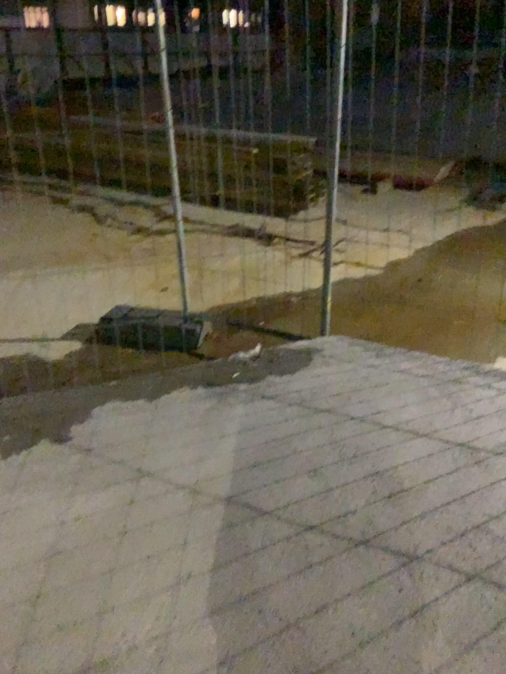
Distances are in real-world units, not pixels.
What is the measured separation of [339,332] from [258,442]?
5.60 feet

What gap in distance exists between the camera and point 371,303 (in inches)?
166

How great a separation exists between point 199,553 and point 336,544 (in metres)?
0.42

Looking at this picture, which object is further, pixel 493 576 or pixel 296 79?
pixel 296 79

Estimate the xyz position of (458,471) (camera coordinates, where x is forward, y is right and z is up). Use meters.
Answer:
(2.13, 0.71, -0.47)

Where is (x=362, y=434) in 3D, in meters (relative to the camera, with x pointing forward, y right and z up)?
(2.39, 0.43, -0.38)

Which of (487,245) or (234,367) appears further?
(234,367)

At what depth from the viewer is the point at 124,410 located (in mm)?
2692

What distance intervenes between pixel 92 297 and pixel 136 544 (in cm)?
262

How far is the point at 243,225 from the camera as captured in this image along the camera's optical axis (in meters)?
3.18

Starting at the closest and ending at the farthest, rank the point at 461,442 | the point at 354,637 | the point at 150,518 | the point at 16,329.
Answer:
the point at 354,637 → the point at 150,518 → the point at 461,442 → the point at 16,329

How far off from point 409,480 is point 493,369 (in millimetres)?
912

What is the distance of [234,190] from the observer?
10.5ft

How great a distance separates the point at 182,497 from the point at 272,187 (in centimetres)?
162

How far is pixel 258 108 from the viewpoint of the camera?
2.97 meters

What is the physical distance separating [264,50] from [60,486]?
212 cm

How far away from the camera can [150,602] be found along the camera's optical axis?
1.74 m

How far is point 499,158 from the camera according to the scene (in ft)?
8.33

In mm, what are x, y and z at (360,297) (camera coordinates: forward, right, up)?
(4298, 746, 276)

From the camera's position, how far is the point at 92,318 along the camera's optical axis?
4124mm

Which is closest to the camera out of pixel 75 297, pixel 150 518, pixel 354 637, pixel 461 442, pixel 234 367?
pixel 354 637

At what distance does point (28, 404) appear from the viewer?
2.81m

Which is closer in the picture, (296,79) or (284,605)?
(284,605)
